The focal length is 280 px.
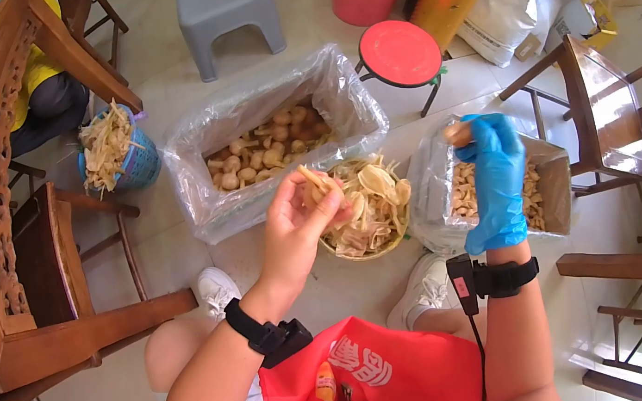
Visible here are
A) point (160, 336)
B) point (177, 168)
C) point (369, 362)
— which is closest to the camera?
point (160, 336)

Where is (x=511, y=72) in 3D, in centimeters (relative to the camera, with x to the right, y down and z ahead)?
(73.9, -51.0, 85.0)

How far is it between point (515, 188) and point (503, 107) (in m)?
0.929

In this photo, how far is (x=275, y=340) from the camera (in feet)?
0.887

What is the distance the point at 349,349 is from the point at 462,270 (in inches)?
12.73

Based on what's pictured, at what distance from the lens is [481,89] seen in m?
0.853

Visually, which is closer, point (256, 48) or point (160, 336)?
point (160, 336)

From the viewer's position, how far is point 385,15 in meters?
0.845

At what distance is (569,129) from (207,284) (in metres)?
1.354

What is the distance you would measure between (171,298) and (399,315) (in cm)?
61.2

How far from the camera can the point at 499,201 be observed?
0.233 m

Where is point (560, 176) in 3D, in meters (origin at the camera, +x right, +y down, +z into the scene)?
(0.622, -0.058, 0.544)

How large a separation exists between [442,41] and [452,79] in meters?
0.179

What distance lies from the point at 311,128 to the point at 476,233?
623 mm

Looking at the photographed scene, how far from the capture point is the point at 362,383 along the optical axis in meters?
0.408

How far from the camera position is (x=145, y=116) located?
672 mm

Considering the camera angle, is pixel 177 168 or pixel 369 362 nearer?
pixel 369 362

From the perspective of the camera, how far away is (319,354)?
1.498ft

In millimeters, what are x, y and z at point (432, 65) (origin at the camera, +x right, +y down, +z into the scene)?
(283, -354, 636)

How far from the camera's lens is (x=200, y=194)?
556mm

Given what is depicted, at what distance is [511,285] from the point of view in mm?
227

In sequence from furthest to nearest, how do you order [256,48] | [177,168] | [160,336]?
[256,48]
[177,168]
[160,336]

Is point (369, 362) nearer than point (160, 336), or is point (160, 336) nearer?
point (160, 336)
